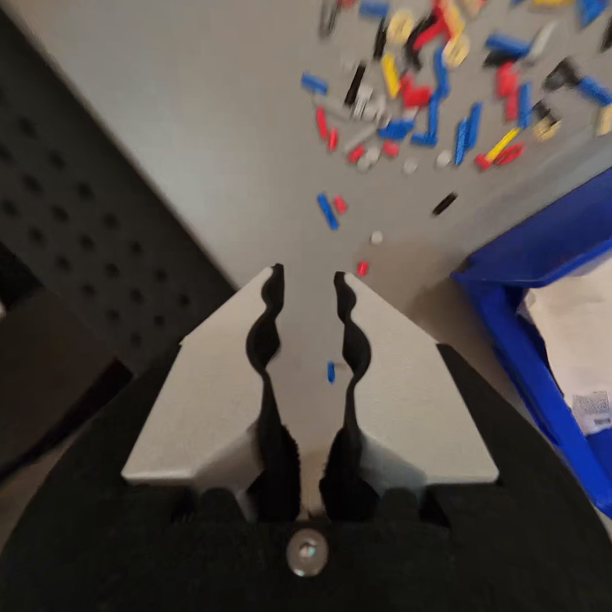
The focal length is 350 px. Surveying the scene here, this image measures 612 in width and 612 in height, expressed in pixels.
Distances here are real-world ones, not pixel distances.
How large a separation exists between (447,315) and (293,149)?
156mm

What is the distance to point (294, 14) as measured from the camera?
198 mm

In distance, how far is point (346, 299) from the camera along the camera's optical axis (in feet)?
0.394

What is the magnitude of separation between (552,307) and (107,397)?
0.365 meters

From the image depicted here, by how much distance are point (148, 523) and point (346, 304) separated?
88 mm

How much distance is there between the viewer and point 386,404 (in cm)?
7.6

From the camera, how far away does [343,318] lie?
0.129 meters

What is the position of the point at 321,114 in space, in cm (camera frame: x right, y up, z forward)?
(1.0, 11.5, 21.1)

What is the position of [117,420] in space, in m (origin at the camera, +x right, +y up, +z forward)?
(-0.040, -0.024, 0.074)

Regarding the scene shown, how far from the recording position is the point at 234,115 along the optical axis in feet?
0.712

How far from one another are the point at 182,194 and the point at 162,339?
10.0cm

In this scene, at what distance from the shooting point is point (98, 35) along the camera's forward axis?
20.7 centimetres

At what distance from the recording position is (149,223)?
224 mm

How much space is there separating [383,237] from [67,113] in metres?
0.204

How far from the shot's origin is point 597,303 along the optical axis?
17.8 cm

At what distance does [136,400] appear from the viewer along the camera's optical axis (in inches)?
3.11

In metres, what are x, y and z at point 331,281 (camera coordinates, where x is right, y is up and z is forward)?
(0.019, 0.017, 0.248)

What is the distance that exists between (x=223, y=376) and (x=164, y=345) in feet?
0.597
